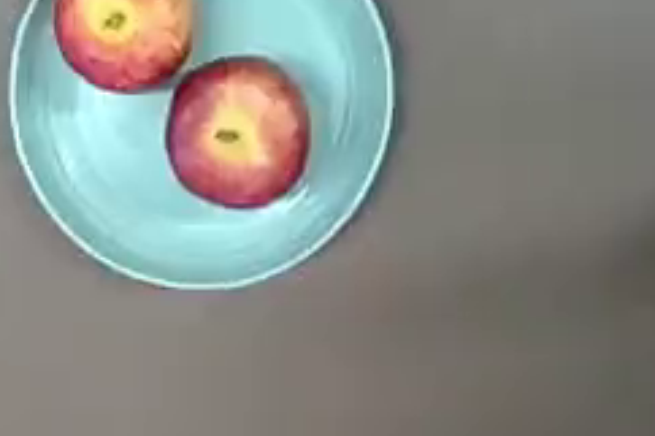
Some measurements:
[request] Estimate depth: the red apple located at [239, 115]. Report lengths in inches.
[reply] 19.7
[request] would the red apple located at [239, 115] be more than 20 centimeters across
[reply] no
